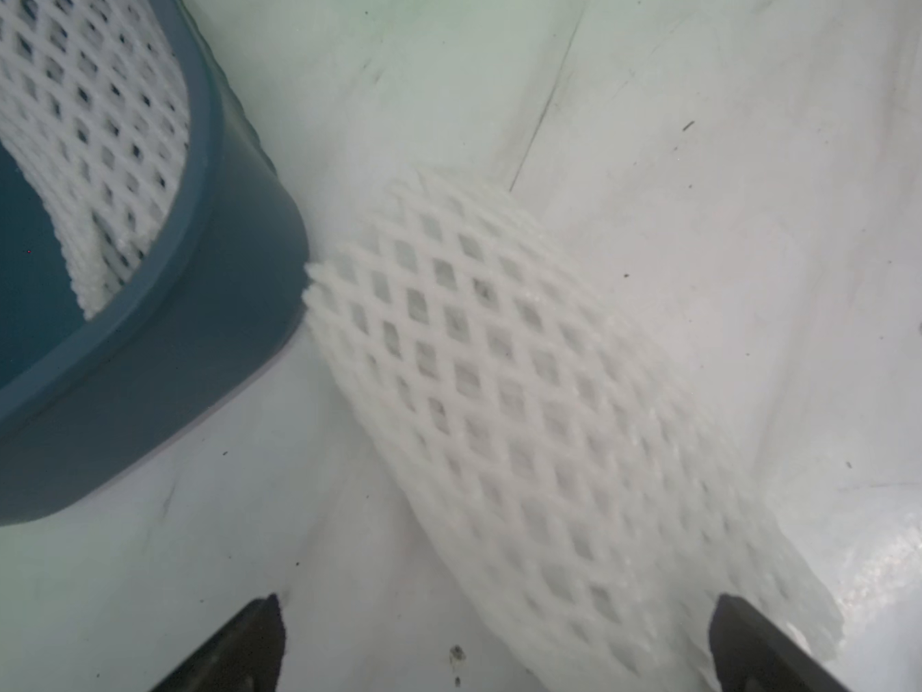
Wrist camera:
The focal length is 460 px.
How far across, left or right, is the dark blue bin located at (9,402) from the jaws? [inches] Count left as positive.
3.7

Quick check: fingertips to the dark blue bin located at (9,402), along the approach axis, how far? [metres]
0.014

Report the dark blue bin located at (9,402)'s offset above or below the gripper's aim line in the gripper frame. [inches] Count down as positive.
-1.7

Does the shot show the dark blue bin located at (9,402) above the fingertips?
yes

